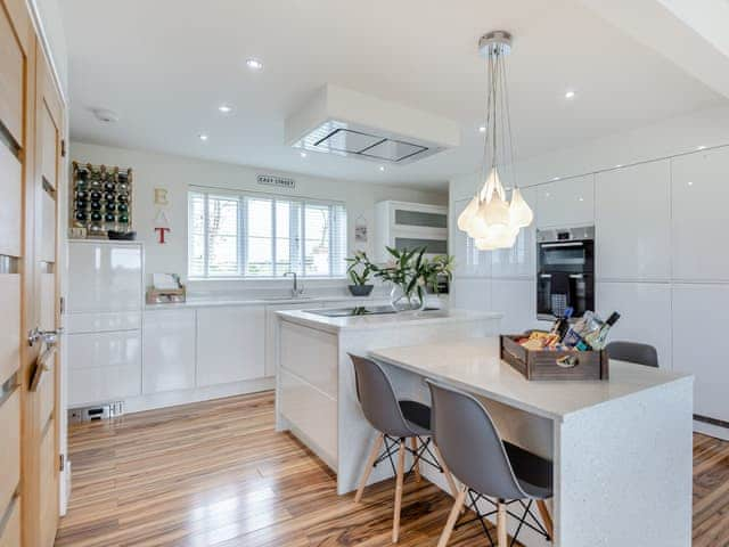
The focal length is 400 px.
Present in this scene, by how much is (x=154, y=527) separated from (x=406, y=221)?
4.40 metres

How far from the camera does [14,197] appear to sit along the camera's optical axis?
1121mm

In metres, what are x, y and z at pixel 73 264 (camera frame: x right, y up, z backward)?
(-2.36, 0.07, -3.25)

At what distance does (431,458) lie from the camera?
2391mm

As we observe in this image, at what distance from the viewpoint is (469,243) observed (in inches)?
195

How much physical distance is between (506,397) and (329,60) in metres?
2.01

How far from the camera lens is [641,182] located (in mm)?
3346

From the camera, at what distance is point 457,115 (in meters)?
3.10

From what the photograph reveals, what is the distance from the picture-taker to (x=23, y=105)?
1218 millimetres

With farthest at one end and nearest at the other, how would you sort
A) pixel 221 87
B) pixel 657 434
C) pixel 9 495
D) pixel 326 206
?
pixel 326 206 > pixel 221 87 > pixel 657 434 > pixel 9 495

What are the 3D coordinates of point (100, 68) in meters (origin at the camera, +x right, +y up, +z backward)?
(-1.57, 1.22, -2.39)

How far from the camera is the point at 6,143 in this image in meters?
1.08

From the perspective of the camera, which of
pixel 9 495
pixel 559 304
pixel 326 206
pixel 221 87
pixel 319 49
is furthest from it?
pixel 326 206

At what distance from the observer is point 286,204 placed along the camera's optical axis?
4.95m

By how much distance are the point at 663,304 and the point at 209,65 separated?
147 inches

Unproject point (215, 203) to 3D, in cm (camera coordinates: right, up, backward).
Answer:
(-167, 79, -450)

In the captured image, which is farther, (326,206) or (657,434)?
(326,206)

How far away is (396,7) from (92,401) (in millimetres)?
3673

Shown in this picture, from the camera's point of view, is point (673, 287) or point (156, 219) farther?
point (156, 219)

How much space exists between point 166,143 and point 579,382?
3.87m

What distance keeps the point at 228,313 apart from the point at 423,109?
8.52 feet

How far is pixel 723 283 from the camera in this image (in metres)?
2.91

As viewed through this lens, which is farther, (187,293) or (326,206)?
(326,206)
